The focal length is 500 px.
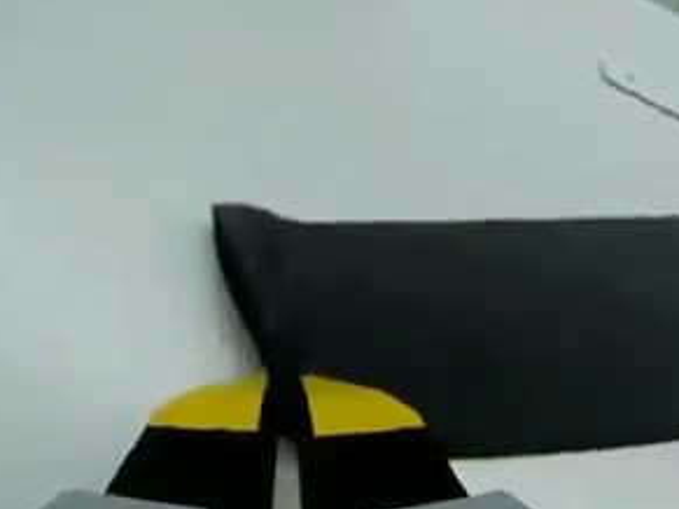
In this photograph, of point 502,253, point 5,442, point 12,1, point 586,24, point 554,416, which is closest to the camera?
point 5,442

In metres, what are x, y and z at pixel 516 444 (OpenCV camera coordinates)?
(0.058, 0.063, 0.146)

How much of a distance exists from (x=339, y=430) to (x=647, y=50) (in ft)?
1.927

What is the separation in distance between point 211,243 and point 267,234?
0.024m

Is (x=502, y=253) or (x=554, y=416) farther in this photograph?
(x=502, y=253)

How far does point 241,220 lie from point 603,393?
0.487ft

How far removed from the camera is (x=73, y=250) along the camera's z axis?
6.46 inches

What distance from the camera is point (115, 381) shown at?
14.0 cm

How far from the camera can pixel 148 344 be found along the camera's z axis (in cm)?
15.0

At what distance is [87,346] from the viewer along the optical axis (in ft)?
0.473

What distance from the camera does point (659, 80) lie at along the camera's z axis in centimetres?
40.1

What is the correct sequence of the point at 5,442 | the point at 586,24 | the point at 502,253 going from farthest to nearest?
1. the point at 586,24
2. the point at 502,253
3. the point at 5,442

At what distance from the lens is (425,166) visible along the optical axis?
23.1 centimetres

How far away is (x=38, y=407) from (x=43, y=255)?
0.195 ft

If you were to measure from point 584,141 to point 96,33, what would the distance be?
317 mm

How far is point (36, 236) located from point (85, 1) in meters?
0.228

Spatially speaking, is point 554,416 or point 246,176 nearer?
point 554,416

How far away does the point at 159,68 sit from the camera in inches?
9.73

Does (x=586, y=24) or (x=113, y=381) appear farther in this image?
(x=586, y=24)

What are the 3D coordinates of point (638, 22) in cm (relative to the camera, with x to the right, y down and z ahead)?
(44.4, -30.6, 56.2)

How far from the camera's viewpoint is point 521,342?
0.164 meters

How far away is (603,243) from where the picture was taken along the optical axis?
0.205 meters

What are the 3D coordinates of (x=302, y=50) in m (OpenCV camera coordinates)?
(-0.022, -0.125, 0.285)
